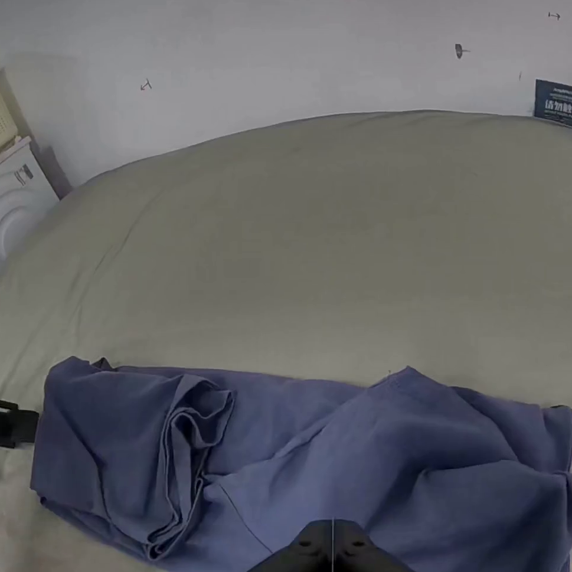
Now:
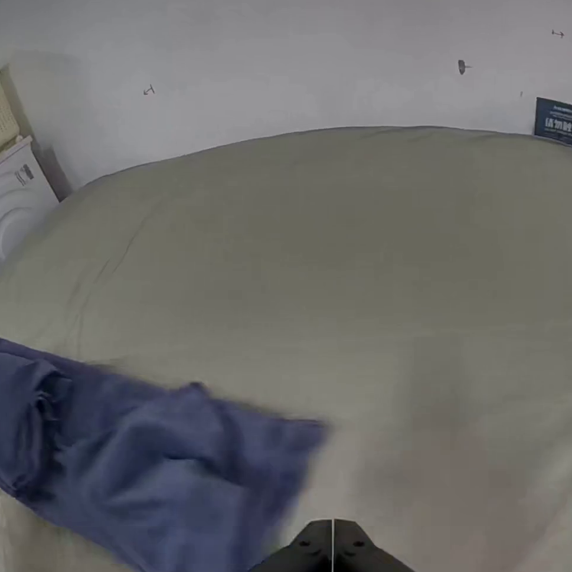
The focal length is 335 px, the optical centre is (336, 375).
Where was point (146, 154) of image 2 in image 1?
[145, 150]
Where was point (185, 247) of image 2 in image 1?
[184, 233]
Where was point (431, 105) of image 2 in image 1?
[428, 90]
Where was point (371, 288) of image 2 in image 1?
[370, 263]
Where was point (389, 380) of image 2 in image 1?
[390, 352]
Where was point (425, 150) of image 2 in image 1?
[423, 133]
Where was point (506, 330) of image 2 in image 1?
[509, 301]
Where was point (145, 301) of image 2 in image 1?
[145, 287]
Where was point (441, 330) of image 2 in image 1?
[442, 302]
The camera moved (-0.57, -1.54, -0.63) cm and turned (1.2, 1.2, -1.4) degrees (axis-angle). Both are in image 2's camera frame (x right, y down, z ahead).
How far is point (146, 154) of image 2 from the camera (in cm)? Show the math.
In image 1: (145, 150)
Lens distortion: too large to triangulate
Estimated depth ≈ 93.6 cm
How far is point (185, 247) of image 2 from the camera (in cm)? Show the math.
In image 1: (184, 233)
Lens distortion: too large to triangulate
Estimated depth ≈ 43.9 cm
